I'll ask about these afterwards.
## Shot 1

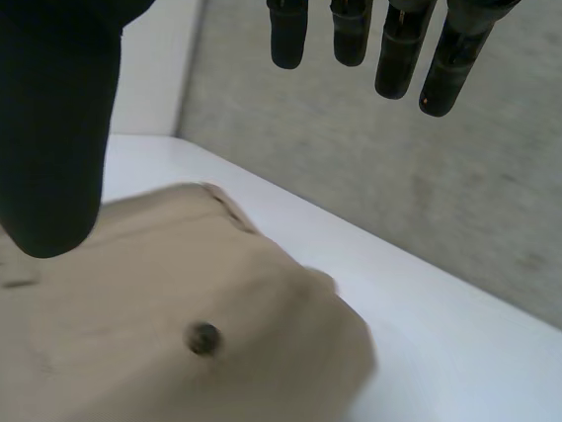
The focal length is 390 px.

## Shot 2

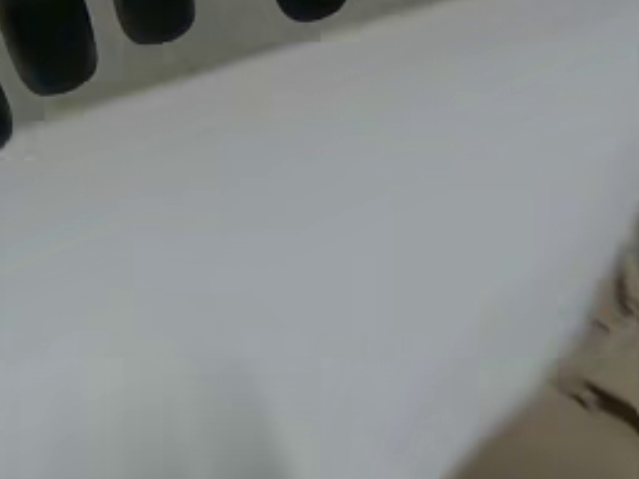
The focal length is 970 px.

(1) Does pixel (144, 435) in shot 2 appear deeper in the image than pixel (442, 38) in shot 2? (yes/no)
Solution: no
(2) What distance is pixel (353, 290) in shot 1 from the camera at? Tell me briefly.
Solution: Its depth is about 18.2 inches.
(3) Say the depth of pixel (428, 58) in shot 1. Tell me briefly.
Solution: Estimated at 23.6 inches.
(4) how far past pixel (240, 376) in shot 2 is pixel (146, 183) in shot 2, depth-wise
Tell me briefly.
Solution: Roughly 7.9 inches farther from the camera.
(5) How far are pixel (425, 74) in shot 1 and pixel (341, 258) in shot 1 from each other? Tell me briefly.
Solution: They're about 12.5 inches apart.
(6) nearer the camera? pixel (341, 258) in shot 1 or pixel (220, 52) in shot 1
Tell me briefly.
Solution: Pixel (341, 258) in shot 1 is nearer.
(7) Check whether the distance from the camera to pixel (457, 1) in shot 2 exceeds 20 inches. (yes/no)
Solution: yes
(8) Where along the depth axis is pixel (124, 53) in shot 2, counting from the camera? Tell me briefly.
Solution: It's about 28.8 inches away.
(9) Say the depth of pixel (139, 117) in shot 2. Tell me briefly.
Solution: That's 27.1 inches.
